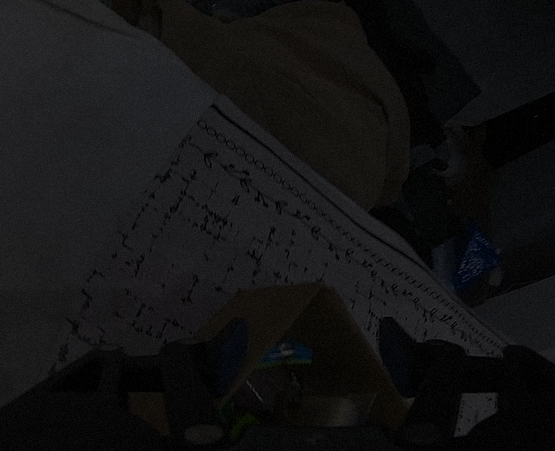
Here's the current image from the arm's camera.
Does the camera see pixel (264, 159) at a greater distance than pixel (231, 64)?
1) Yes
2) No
2)
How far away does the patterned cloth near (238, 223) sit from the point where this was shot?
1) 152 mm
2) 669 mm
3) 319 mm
3)
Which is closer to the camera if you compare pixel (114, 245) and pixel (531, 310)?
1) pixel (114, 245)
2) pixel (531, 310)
1)
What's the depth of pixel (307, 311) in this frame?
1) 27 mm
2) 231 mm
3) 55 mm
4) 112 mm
2)
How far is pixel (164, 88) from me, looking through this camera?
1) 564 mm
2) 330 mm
2)
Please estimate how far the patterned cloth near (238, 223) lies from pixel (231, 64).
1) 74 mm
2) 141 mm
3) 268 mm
3)
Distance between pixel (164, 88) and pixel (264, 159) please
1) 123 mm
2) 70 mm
1)
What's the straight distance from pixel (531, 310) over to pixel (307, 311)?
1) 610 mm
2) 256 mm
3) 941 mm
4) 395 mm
3)
